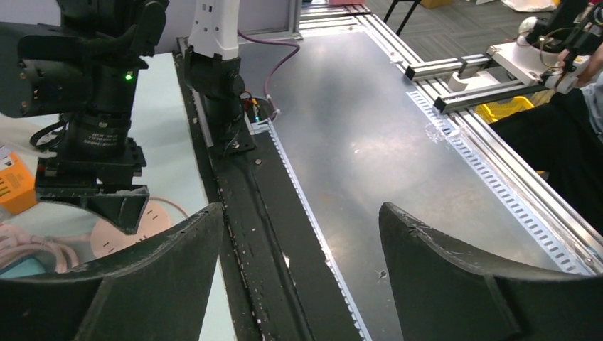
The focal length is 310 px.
**depth check: the spot at (536, 189) vs the spot at (524, 52), which is farther
1: the spot at (536, 189)
2: the spot at (524, 52)**
2

**depth check: the spot at (487, 289) vs the spot at (65, 43), which is farther
1: the spot at (487, 289)
2: the spot at (65, 43)**
2

**Is the spot at (559, 138) less than 49 in away from where the picture was taken?
1: No
2: Yes**
2

